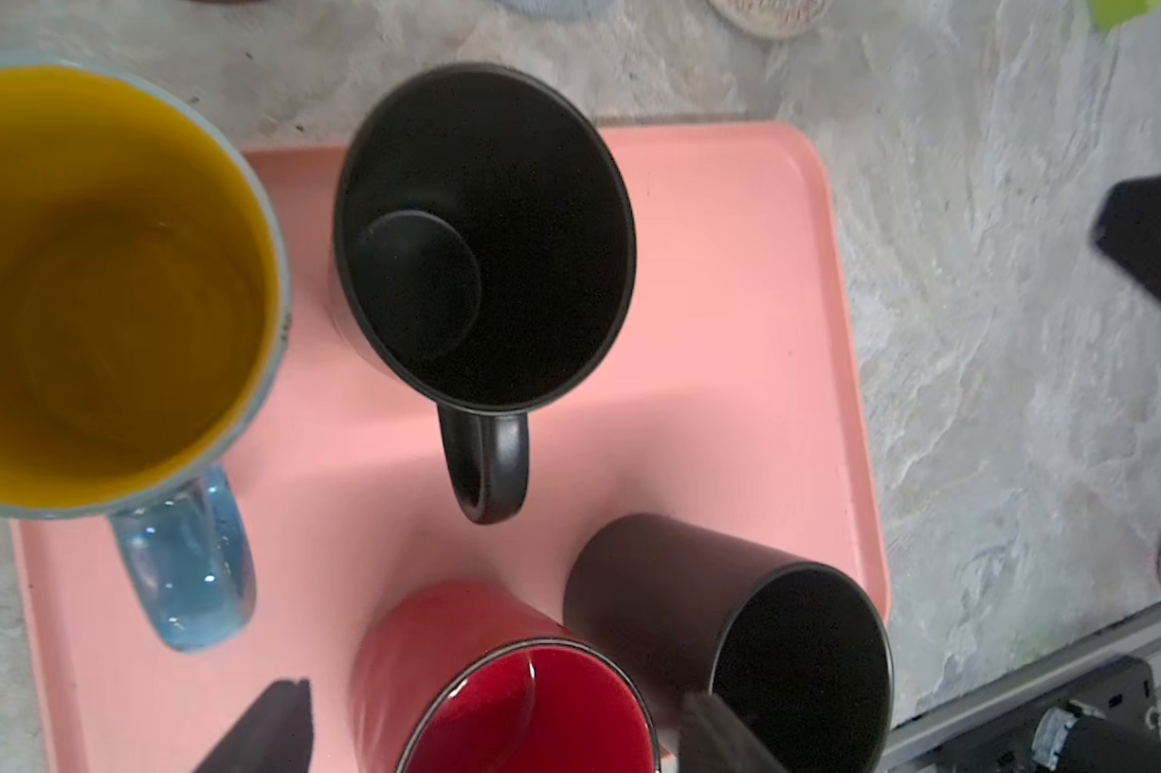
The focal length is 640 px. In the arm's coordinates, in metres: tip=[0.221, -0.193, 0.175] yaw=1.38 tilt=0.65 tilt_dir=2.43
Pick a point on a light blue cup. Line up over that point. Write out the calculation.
Light blue cup: at (178, 527)
Where the gripper would land: (329, 522)
Gap right in the image: about -0.047 m
Gap up in the image: about 0.017 m
Image right, in the arm's axes = (cos(yaw), sin(yaw)) = (cos(1.38), sin(1.38)) = (0.190, 0.982)
Image up, in the arm's axes = (-sin(yaw), cos(yaw)) = (-0.982, 0.190)
Move = gap right * image right + gap up * image up = -0.047 * (0.190, 0.982) + 0.017 * (-0.982, 0.190) = (-0.026, -0.043) m
Goal = tip + move = (0.221, -0.193) + (-0.026, -0.043) = (0.195, -0.236) m
Distance to move = sqrt((-0.026)^2 + (-0.043)^2) = 0.050 m
Lined up before the move (within 0.02 m)? 0.050 >= 0.02, so no
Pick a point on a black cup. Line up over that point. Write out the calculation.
Black cup: at (810, 645)
Where the gripper would land: (329, 522)
Gap right in the image: about 0.181 m
Gap up in the image: about -0.046 m
Image right, in the arm's axes = (cos(yaw), sin(yaw)) = (cos(1.38), sin(1.38)) = (0.190, 0.982)
Image up, in the arm's axes = (-sin(yaw), cos(yaw)) = (-0.982, 0.190)
Move = gap right * image right + gap up * image up = 0.181 * (0.190, 0.982) + (-0.046) * (-0.982, 0.190) = (0.080, 0.169) m
Goal = tip + move = (0.221, -0.193) + (0.080, 0.169) = (0.301, -0.024) m
Distance to move = sqrt(0.080^2 + 0.169^2) = 0.187 m
Lined up before the move (within 0.02 m)? 0.187 >= 0.02, so no
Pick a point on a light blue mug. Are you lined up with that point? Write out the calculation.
Light blue mug: at (45, 261)
Where the gripper would land: (329, 522)
Gap right in the image: about -0.096 m
Gap up in the image: about 0.087 m
Image right, in the arm's axes = (cos(yaw), sin(yaw)) = (cos(1.38), sin(1.38)) = (0.190, 0.982)
Image up, in the arm's axes = (-sin(yaw), cos(yaw)) = (-0.982, 0.190)
Move = gap right * image right + gap up * image up = -0.096 * (0.190, 0.982) + 0.087 * (-0.982, 0.190) = (-0.104, -0.078) m
Goal = tip + move = (0.221, -0.193) + (-0.104, -0.078) = (0.117, -0.271) m
Distance to move = sqrt((-0.104)^2 + (-0.078)^2) = 0.130 m
Lined up (within 0.02 m)? 0.130 >= 0.02, so no
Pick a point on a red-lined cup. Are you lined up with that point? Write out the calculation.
Red-lined cup: at (500, 724)
Where the gripper would land: (329, 522)
Gap right in the image: about 0.072 m
Gap up in the image: about -0.082 m
Image right, in the arm's axes = (cos(yaw), sin(yaw)) = (cos(1.38), sin(1.38)) = (0.190, 0.982)
Image up, in the arm's axes = (-sin(yaw), cos(yaw)) = (-0.982, 0.190)
Move = gap right * image right + gap up * image up = 0.072 * (0.190, 0.982) + (-0.082) * (-0.982, 0.190) = (0.094, 0.055) m
Goal = tip + move = (0.221, -0.193) + (0.094, 0.055) = (0.315, -0.138) m
Distance to move = sqrt(0.094^2 + 0.055^2) = 0.109 m
Lined up (within 0.02 m)? 0.109 >= 0.02, so no
